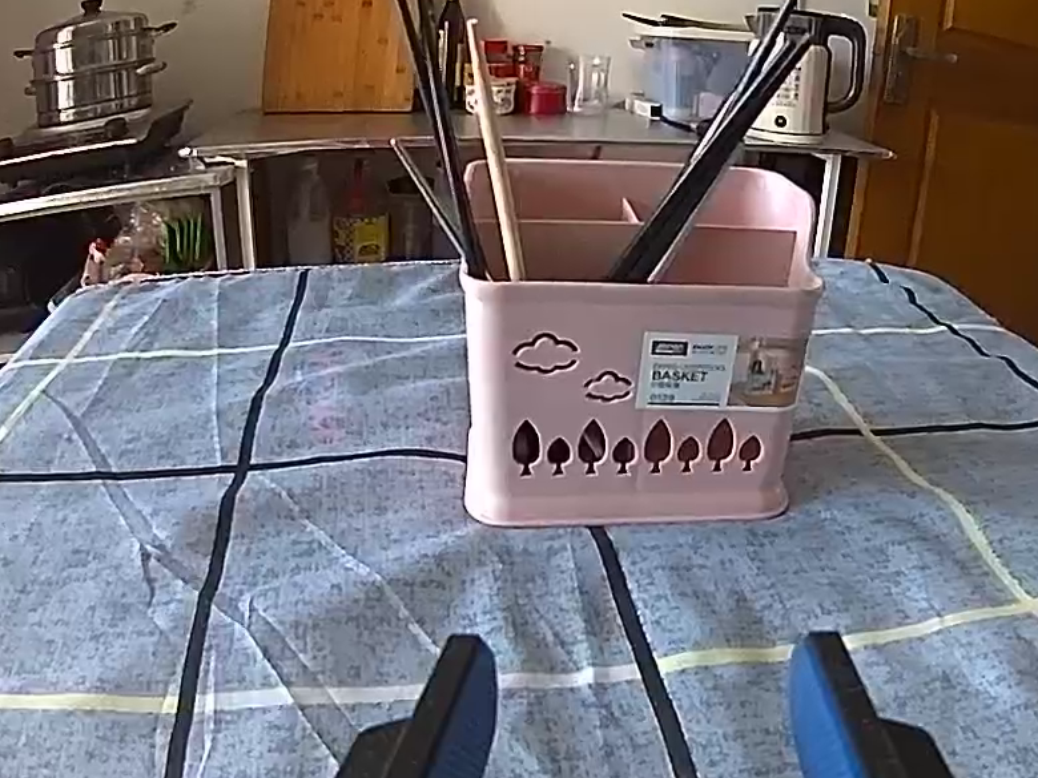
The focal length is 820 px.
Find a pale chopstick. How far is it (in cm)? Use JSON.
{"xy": [513, 252], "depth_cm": 30.1}
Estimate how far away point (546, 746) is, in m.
0.24
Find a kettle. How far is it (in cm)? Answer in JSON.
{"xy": [800, 108], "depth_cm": 130.1}
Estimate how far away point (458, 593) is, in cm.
30.3
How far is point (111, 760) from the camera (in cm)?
21.0
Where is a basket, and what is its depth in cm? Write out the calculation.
Location: (616, 402)
Edge pixels: (467, 344), (807, 339)
Span in the image = √((807 - 467)² + (344 - 339)²) = 340 px
Actual span ≈ 13.8 cm
Distance from the camera = focal length × actual span / span in the image = 820 × 13.8 / 340 = 33.3 cm
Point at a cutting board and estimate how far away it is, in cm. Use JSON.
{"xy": [334, 48], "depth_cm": 138.7}
